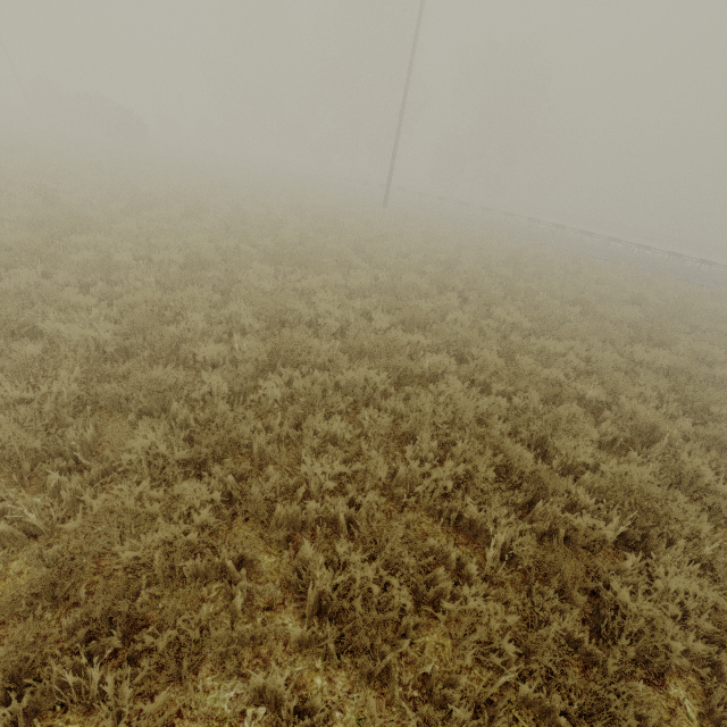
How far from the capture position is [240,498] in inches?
137

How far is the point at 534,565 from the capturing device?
11.9 feet

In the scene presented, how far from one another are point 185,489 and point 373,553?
6.01ft

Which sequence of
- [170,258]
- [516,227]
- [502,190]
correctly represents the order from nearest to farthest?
[170,258]
[516,227]
[502,190]

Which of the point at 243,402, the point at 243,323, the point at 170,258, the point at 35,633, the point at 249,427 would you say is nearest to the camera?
the point at 35,633

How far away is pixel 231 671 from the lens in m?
2.44

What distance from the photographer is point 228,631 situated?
8.20ft

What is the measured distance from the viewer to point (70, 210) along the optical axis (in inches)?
399

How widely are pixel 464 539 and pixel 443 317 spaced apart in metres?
5.64

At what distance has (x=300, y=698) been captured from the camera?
2260mm

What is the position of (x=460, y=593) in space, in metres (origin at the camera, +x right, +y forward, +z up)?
(0.76, 2.86, -1.81)

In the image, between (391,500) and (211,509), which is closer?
(211,509)

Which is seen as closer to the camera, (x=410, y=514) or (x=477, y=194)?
(x=410, y=514)

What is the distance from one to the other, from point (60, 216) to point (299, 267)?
6084 millimetres

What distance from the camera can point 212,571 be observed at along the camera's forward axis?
2.99 meters

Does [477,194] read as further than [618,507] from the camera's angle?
Yes

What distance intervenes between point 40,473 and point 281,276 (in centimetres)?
662

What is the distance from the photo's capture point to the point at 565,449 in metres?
4.86

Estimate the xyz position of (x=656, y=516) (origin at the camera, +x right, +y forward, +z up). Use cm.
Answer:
(325, 404, -170)

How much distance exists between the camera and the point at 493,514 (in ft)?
11.7

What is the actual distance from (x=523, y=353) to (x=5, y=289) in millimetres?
8890

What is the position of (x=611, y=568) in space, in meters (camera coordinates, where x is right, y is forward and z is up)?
(2.45, 3.59, -2.02)
